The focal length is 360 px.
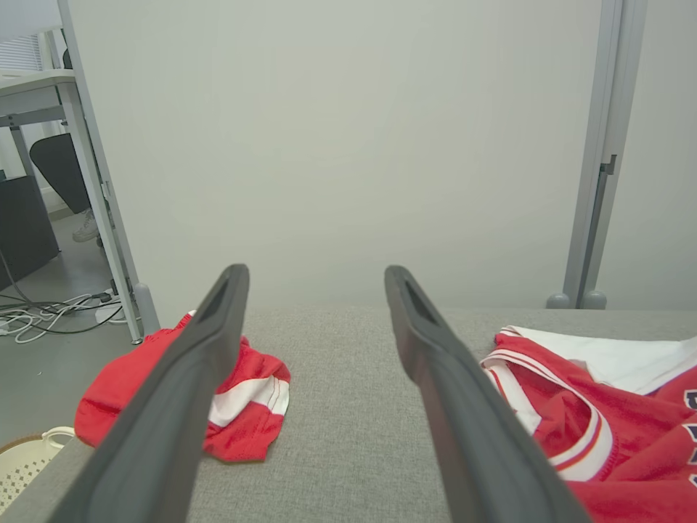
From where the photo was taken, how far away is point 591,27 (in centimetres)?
54.8

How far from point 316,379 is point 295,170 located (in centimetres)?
47.8

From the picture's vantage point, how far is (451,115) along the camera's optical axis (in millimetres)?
624

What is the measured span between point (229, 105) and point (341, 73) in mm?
230

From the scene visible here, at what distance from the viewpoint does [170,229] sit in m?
0.810

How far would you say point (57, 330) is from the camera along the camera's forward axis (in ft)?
3.833

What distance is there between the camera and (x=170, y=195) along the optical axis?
30.51 inches

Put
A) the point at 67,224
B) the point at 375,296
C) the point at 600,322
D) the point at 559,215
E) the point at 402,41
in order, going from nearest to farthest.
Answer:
1. the point at 600,322
2. the point at 402,41
3. the point at 559,215
4. the point at 375,296
5. the point at 67,224

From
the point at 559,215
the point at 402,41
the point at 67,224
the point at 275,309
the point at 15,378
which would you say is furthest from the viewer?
the point at 67,224

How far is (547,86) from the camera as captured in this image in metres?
0.587

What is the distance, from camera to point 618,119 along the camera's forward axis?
0.597 m

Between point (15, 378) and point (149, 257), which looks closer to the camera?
point (149, 257)

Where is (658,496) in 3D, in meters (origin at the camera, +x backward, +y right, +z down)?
(-0.202, 0.175, 0.133)

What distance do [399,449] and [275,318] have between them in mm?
255

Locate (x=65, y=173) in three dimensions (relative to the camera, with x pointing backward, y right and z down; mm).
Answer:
(-1621, -1386, -433)

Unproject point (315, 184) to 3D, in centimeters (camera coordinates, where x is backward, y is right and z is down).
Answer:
(-71.2, -6.6, -15.5)

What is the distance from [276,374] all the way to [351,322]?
0.136 metres

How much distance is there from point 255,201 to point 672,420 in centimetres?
69.5

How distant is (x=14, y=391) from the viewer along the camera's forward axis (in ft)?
2.933

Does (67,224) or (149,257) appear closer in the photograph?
(149,257)

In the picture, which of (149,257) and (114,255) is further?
(114,255)

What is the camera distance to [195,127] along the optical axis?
2.314 feet

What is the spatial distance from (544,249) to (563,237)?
0.038 m
